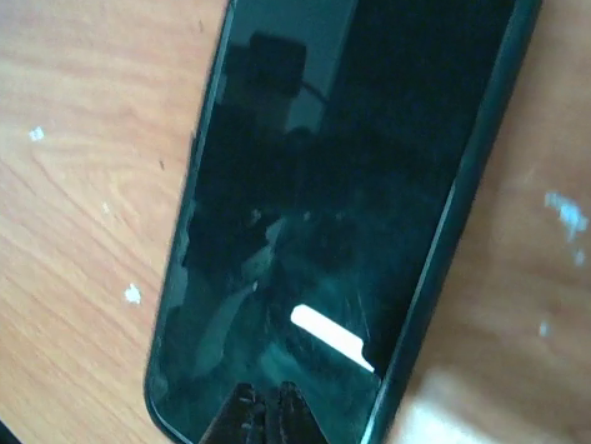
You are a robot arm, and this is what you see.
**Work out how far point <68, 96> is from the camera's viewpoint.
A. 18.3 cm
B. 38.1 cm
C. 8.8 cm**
A

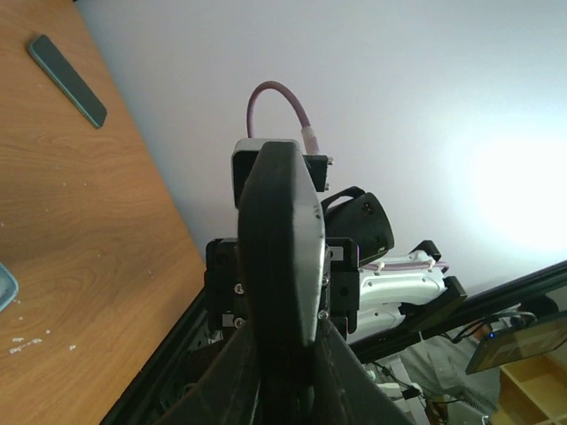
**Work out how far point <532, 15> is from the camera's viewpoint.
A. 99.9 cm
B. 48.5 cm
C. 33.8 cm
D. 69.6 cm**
D

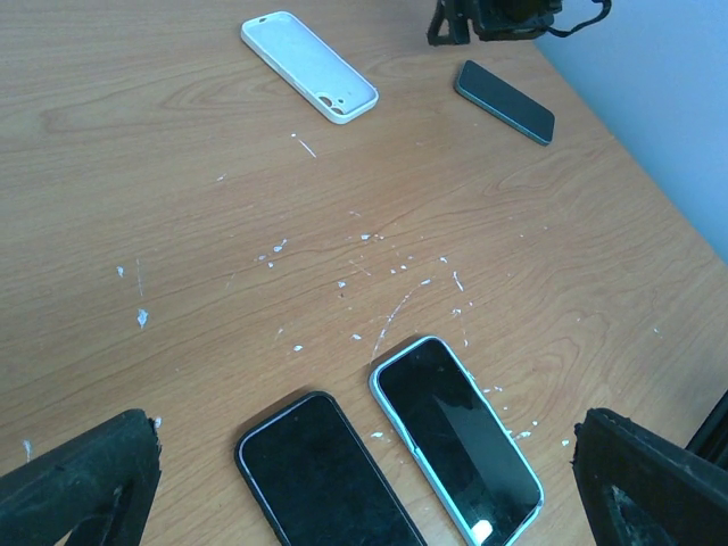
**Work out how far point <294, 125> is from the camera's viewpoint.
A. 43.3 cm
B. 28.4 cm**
A

